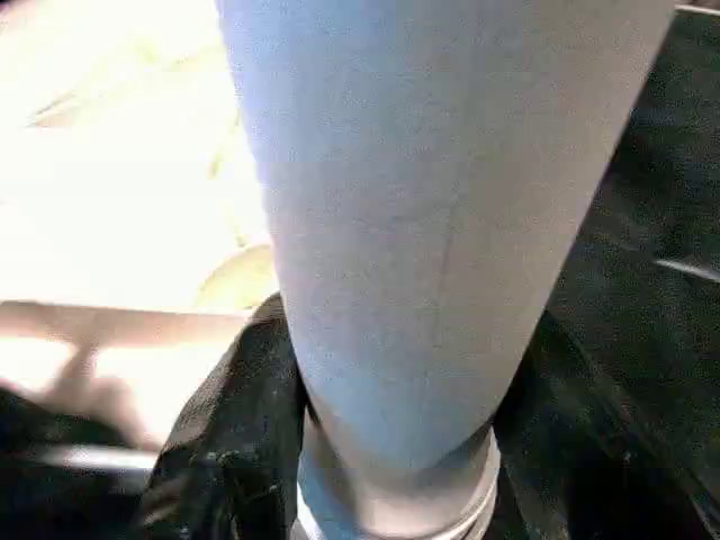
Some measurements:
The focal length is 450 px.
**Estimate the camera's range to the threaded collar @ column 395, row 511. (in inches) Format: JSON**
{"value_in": 3.7}

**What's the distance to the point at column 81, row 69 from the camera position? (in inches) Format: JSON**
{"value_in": 12.6}

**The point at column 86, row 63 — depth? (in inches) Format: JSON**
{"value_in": 12.8}

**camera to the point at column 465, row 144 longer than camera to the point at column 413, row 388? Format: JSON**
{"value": false}

